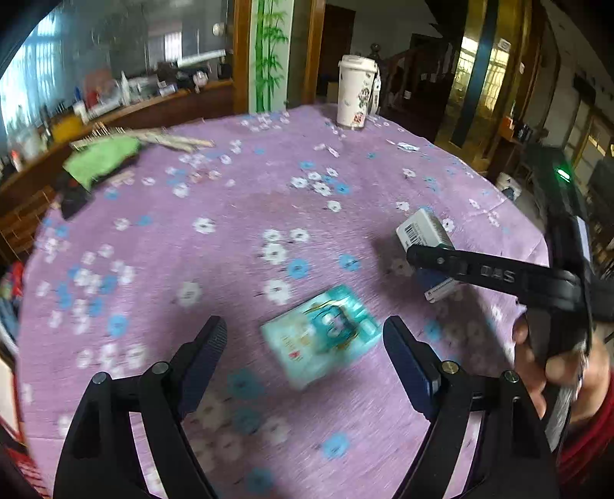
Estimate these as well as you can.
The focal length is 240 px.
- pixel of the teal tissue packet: x=324, y=334
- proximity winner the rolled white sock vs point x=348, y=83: Not visible
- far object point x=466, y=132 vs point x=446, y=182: Point x=466, y=132
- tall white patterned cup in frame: 1
